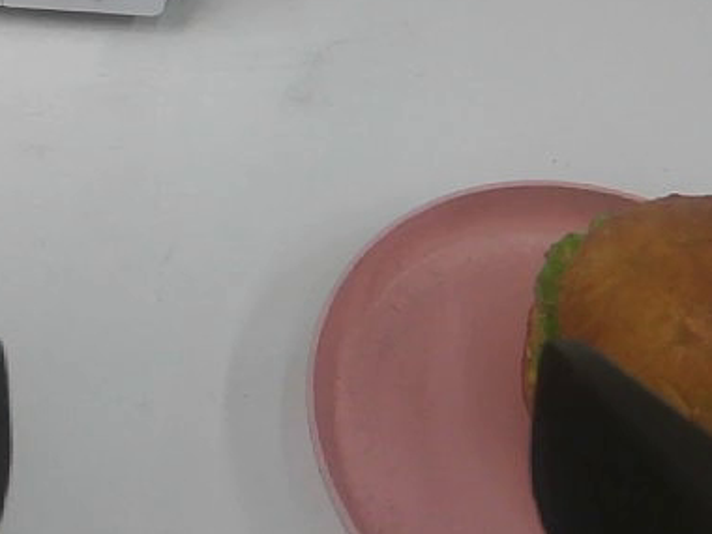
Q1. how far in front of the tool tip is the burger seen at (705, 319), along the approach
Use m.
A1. About 0.149 meters.

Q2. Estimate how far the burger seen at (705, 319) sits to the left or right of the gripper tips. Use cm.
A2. 13.5 centimeters to the right.

